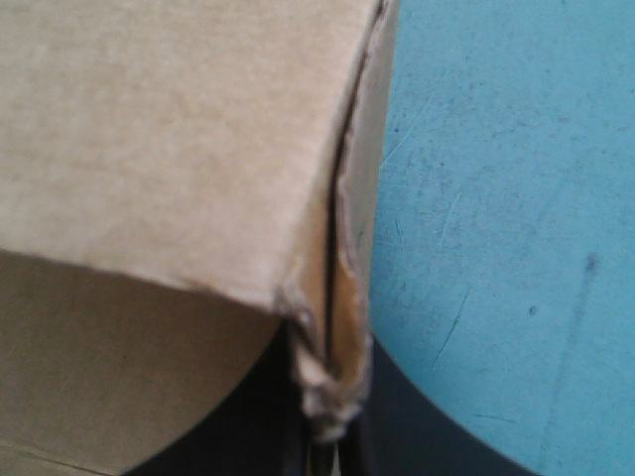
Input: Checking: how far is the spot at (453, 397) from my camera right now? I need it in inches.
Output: 9.5 inches
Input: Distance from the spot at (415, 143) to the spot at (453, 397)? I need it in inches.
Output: 5.2 inches
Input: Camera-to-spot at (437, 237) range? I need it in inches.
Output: 10.1 inches
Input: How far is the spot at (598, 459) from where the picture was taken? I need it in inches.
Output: 9.0 inches
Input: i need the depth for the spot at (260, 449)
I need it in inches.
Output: 2.5 inches
